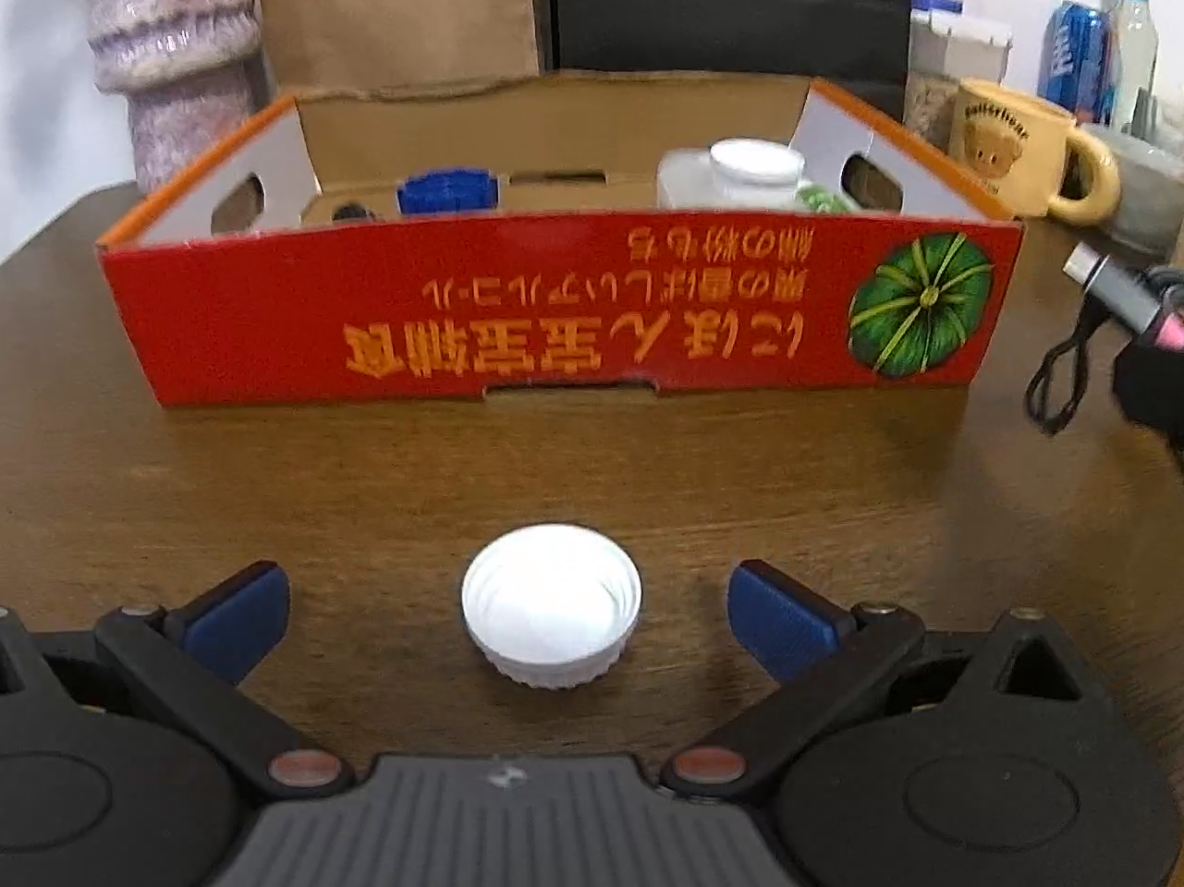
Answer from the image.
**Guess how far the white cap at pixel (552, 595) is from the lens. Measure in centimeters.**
~15.5 centimeters

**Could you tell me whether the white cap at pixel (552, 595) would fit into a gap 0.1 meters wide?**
yes

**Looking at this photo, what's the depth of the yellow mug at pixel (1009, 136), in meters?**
~0.353 meters

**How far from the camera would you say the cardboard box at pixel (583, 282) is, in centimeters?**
~21.0 centimeters

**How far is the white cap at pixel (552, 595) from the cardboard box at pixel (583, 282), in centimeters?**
~9.9 centimeters

